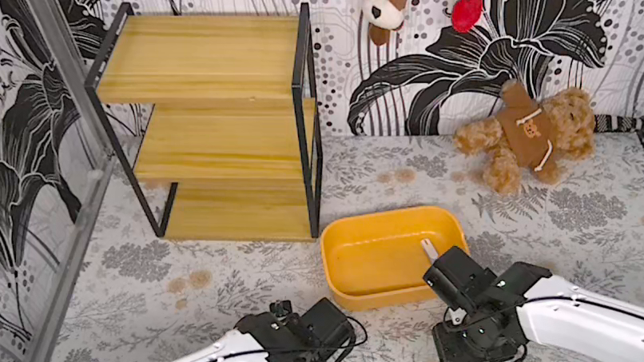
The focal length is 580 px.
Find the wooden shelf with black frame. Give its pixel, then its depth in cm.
(233, 99), 80.7 cm
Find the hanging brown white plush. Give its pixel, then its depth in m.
(383, 13), 0.962 m
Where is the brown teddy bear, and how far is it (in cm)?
(531, 135), 113.3 cm
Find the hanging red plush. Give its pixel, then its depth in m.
(467, 10), 0.963 m
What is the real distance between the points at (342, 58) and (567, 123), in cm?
45.1
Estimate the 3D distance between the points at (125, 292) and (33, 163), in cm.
27.5
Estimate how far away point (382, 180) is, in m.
1.166
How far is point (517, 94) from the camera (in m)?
1.168
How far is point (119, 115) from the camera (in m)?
1.228
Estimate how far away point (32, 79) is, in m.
1.003
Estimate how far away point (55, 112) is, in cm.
108.9
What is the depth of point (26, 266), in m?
0.996
